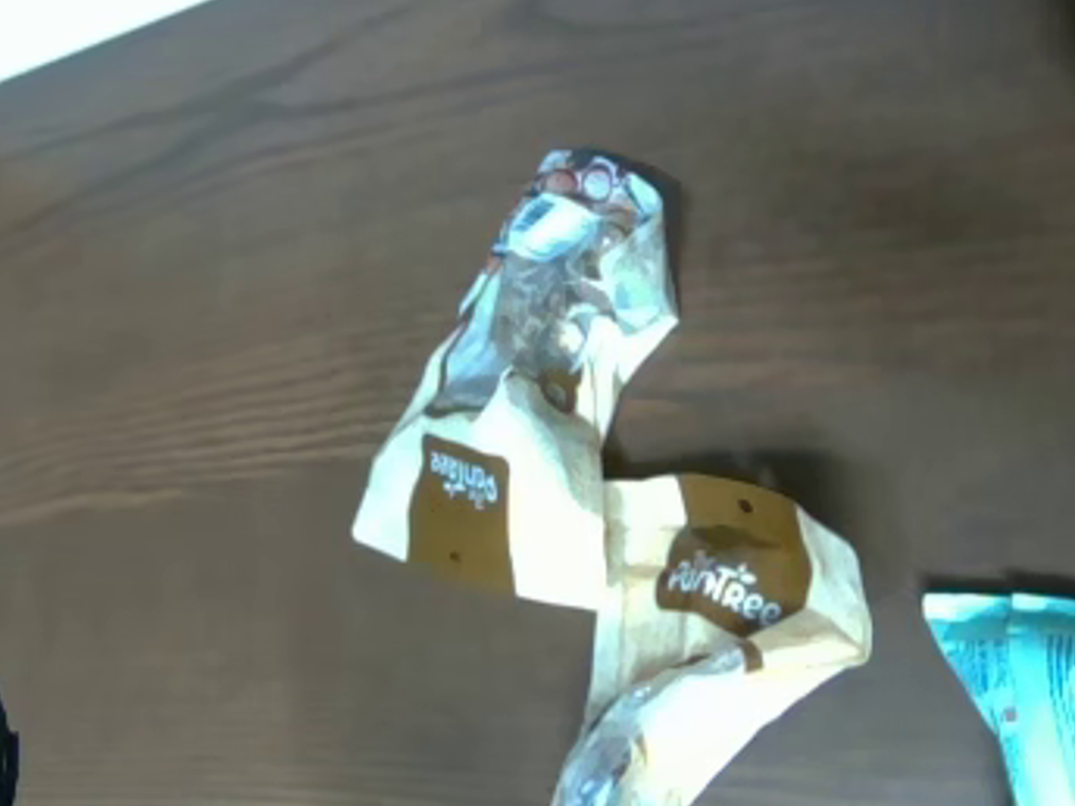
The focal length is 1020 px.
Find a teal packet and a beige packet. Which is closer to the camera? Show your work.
Teal packet: at (1039, 651), depth ≈ 35.7 cm
Beige packet: at (485, 498), depth ≈ 45.8 cm
Comparison: 35.7 < 45.8
Answer: teal packet
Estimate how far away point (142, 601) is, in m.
0.575
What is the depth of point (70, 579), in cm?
60.2
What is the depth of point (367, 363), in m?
0.560
